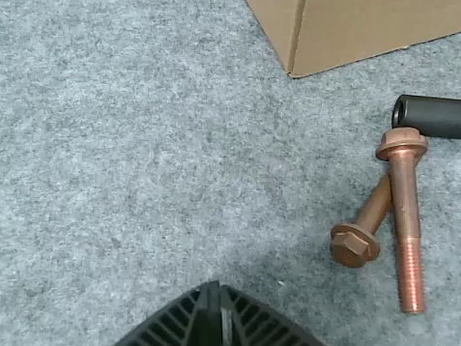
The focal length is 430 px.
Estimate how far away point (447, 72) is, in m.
0.229
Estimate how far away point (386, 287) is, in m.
0.179
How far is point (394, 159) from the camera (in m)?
0.188
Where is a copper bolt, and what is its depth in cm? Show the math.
Position in the image: (401, 146)
Opposite edges: (399, 299), (401, 127)
Apparent size = √((401 − 399)² + (299 − 127)²) = 172 px
Actual size ≈ 7.1 cm
Depth = focal length × actual size ÷ apparent size = 430 × 7.1 ÷ 172 = 17.8 cm
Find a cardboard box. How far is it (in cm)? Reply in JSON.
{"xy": [320, 28], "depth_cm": 18.7}
